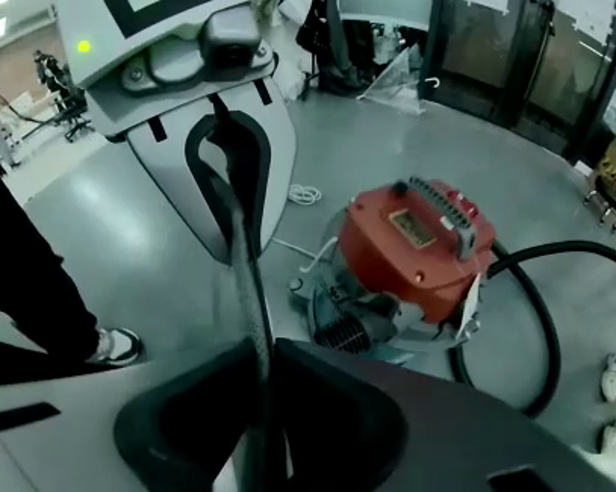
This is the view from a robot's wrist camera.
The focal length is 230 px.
Measured from the camera, the surface at (58, 177) is 44 in away.
Looking through the camera, the surface at (433, 126) is about 63 in away.
Measured from the camera, the farther of the surface at (164, 206) and the surface at (171, 253) is the surface at (164, 206).
The depth of the surface at (371, 130) is 58 in.
The straight-line distance between the surface at (164, 206) and the surface at (433, 126) is 77 in.
Measured in 3D, the distance from the surface at (100, 215) to the surface at (58, 177) is 37 in.
